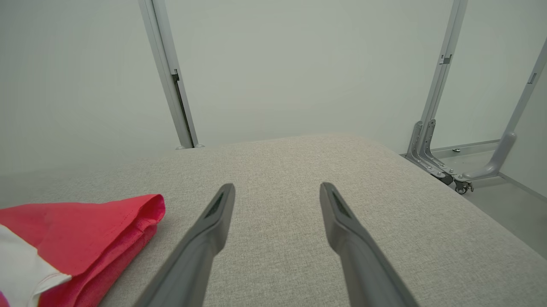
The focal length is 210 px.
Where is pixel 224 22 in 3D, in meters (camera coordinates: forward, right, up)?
(0.620, -0.143, 0.395)

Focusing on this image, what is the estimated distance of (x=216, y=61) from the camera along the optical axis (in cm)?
66.9

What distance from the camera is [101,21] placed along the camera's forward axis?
0.563m

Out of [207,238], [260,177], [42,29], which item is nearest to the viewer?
[207,238]

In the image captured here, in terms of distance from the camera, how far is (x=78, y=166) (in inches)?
16.26

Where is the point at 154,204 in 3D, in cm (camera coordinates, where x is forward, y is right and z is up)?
(23.4, -13.1, -5.6)

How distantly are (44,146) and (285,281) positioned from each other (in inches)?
37.36

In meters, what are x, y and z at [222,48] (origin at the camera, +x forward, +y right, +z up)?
(0.653, -0.157, 0.332)

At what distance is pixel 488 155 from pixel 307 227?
1456 millimetres

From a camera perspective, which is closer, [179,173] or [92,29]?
[179,173]

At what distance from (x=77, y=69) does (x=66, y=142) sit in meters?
0.263

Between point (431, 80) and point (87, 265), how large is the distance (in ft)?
3.663

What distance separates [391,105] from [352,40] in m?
0.325

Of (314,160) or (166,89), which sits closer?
(314,160)

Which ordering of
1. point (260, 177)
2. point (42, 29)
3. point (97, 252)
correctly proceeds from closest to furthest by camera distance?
point (97, 252) < point (260, 177) < point (42, 29)

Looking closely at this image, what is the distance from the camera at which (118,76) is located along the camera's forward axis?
0.638 metres

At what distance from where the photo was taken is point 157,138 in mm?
754

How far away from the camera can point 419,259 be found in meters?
0.204

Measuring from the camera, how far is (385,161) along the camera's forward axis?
387 millimetres

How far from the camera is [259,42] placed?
0.665 metres

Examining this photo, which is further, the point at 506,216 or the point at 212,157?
the point at 506,216

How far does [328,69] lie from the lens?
746mm

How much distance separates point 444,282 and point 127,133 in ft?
2.861
